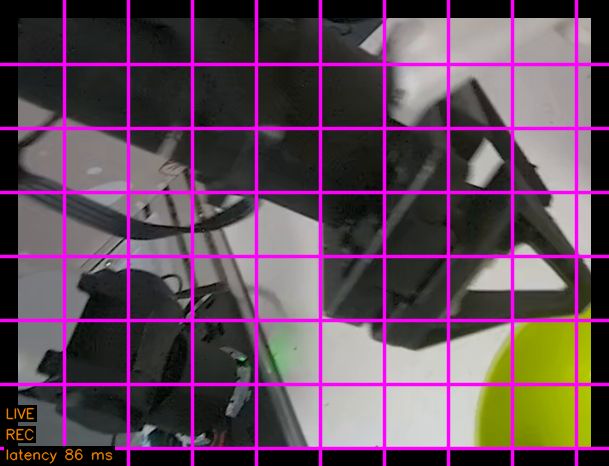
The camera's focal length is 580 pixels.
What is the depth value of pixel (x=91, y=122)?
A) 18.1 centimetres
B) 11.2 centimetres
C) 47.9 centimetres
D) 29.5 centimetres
A)

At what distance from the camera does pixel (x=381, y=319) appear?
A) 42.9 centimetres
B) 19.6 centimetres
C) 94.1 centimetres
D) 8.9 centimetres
B)

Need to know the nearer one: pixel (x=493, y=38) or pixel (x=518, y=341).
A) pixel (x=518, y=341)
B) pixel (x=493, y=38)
B)

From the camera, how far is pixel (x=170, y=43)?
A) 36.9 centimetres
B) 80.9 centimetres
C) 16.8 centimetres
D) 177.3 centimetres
C)

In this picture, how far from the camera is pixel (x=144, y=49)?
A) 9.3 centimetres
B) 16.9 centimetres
B)

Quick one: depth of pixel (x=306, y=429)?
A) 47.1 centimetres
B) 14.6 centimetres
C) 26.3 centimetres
A)

